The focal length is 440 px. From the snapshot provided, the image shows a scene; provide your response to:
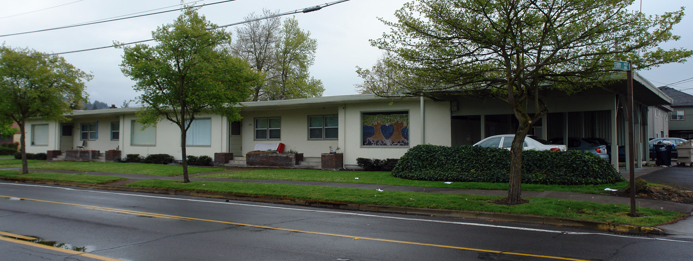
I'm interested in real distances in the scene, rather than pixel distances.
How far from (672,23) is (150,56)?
14799 millimetres

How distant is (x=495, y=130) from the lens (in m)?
24.6

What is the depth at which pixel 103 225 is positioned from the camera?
8.46 metres

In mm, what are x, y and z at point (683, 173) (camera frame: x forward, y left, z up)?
(16984, -13092, -1671)

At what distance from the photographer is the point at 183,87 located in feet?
50.1

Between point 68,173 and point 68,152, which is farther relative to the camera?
point 68,152

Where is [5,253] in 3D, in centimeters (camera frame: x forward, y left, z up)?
(626, 487, -176)

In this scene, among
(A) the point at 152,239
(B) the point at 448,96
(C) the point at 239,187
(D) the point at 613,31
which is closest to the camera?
(A) the point at 152,239

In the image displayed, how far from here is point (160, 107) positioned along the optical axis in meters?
16.5

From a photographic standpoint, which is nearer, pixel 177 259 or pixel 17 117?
pixel 177 259

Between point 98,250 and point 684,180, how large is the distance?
1694 centimetres

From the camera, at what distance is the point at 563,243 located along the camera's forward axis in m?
7.01

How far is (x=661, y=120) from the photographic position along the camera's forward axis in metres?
40.5

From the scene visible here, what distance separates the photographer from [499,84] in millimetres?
13555

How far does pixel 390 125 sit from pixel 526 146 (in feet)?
23.8

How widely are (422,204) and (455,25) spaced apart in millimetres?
4457

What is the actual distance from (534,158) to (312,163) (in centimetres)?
1156

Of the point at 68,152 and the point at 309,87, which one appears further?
the point at 309,87

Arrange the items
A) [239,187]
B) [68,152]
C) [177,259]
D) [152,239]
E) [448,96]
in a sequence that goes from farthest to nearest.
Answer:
1. [68,152]
2. [448,96]
3. [239,187]
4. [152,239]
5. [177,259]

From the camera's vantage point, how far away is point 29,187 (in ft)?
52.9

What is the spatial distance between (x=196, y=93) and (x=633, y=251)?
12986 mm

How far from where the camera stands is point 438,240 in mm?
7184

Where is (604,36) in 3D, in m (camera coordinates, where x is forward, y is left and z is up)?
(10.28, -6.06, 2.21)
